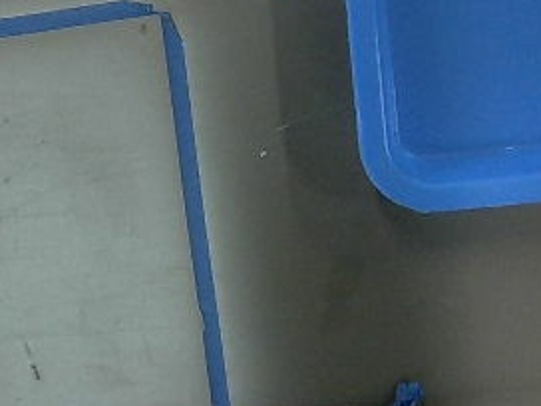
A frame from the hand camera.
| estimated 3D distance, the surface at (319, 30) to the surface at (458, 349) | 19.2 centimetres. |
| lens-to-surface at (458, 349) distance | 53.3 centimetres. |
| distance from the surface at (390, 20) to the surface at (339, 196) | 9.8 centimetres. |
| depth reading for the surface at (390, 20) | 49.0 centimetres. |
